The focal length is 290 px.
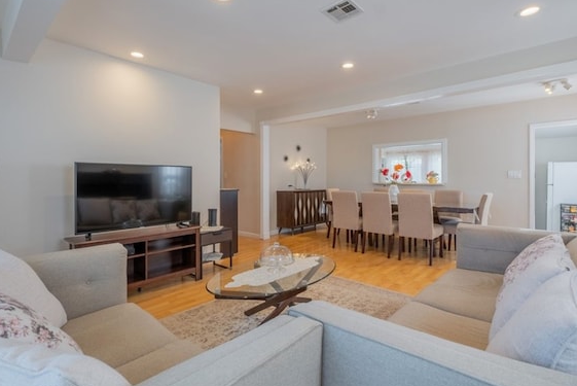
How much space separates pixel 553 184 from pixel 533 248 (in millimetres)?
5238

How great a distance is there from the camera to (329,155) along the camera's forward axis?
7.34 m

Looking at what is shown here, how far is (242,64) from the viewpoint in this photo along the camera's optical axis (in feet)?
10.8

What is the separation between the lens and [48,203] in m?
2.78

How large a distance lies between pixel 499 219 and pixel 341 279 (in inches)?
139

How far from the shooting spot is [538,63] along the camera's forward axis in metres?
2.81

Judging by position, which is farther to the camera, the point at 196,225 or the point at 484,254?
the point at 196,225

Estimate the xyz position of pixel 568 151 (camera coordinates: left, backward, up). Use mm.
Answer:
(-5532, -5768, 818)

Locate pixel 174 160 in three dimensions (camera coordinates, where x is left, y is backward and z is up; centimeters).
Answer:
(142, -366, 41)

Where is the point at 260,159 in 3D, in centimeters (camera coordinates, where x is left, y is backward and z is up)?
(51, -536, 63)

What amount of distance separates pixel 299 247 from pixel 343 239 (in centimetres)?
106

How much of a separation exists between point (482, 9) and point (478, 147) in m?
3.60

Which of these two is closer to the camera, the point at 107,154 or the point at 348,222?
the point at 107,154

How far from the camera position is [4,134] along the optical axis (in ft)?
8.27

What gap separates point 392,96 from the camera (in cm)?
379

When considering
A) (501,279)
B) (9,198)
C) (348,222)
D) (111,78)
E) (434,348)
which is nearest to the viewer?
(434,348)

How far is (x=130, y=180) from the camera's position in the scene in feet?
9.68

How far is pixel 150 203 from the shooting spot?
10.2 ft

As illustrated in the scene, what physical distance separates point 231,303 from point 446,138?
4972mm

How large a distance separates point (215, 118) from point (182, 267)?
201 cm

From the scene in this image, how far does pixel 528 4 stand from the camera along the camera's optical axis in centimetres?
215

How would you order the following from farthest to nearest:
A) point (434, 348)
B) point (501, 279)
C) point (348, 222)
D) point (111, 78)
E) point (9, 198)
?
point (348, 222) → point (111, 78) → point (9, 198) → point (501, 279) → point (434, 348)
